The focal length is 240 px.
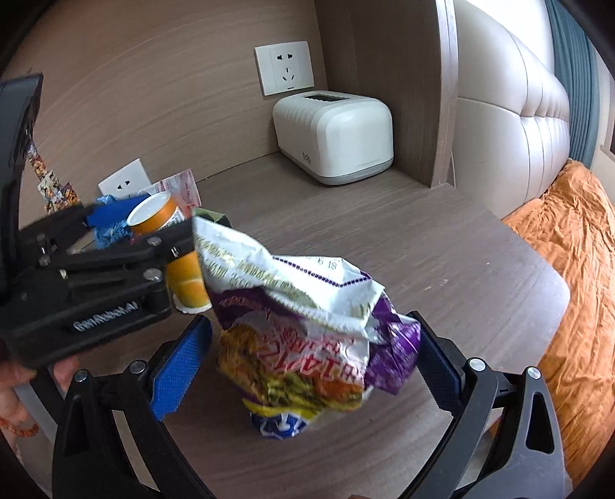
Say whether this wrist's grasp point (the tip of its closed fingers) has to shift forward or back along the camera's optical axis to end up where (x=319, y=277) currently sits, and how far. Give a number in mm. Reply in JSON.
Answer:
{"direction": "back", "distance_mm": 39}

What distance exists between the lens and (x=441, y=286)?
0.159 metres

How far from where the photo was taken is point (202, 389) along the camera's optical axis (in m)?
0.129

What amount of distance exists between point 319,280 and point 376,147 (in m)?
0.218

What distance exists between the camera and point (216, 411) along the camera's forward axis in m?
0.118

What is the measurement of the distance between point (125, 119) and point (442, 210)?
43.7 cm

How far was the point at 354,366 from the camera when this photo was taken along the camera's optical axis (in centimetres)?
8.0

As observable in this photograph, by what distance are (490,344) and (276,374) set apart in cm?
14.6

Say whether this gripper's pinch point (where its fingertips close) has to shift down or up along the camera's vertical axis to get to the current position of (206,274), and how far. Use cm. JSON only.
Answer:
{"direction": "up", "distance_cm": 2.8}

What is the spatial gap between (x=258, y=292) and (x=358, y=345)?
0.041m

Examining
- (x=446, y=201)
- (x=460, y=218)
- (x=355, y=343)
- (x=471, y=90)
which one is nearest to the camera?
(x=355, y=343)

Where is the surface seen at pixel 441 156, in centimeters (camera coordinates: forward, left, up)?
(22.0, -15.3, 10.9)

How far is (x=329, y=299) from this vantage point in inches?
3.33

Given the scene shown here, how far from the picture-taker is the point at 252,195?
0.287m

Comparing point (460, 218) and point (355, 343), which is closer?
point (355, 343)

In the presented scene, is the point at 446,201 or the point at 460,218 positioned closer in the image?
the point at 460,218

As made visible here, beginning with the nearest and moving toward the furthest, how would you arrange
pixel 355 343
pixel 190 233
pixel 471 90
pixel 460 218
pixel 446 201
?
1. pixel 355 343
2. pixel 190 233
3. pixel 460 218
4. pixel 446 201
5. pixel 471 90

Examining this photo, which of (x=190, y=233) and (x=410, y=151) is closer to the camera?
(x=190, y=233)

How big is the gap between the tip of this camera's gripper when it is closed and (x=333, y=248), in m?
0.087

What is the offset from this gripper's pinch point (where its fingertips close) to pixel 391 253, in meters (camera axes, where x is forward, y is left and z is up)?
(0.061, -0.070, 0.035)

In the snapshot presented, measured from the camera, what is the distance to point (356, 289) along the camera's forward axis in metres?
0.091

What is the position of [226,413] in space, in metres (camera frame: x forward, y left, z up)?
(0.117, 0.050, -0.102)

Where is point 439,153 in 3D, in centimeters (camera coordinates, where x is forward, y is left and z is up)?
(21.6, -14.7, 11.0)

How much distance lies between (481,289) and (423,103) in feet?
0.633

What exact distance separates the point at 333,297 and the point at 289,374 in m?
0.034

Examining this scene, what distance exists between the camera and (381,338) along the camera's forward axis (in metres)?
0.085

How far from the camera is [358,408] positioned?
11.2cm
